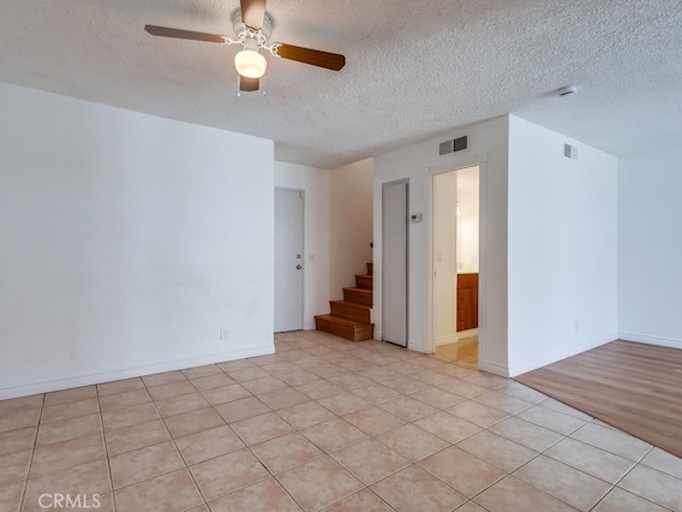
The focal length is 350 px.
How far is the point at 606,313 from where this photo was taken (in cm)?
516

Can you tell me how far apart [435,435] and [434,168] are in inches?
118

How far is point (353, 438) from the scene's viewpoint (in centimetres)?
240

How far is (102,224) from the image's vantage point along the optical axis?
330cm

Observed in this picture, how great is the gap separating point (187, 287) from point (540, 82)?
3829 mm

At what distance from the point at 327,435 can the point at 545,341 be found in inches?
114

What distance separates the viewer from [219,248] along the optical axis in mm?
4002

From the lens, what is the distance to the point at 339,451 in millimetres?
2234

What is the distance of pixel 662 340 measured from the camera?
5.01 m

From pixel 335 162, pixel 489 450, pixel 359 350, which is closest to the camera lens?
pixel 489 450

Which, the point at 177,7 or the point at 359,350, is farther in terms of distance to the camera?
the point at 359,350

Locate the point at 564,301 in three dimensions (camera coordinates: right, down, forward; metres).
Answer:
(2.64, 0.53, 4.28)

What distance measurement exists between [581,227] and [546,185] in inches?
40.9

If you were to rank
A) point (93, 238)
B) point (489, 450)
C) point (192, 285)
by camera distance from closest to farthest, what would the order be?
1. point (489, 450)
2. point (93, 238)
3. point (192, 285)

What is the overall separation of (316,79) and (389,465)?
2.79 meters

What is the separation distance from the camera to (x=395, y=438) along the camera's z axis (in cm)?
241

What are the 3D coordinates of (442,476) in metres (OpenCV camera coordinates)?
(0.57, 1.24, 2.00)

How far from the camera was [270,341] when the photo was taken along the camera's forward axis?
4.40 metres

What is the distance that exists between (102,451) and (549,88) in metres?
4.28

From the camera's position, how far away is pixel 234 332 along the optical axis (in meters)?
4.12

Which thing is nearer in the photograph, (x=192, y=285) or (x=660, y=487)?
(x=660, y=487)

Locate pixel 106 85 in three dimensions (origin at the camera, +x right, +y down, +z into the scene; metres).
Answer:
(-2.00, -1.45, 2.93)

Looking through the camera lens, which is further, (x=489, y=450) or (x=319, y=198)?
(x=319, y=198)
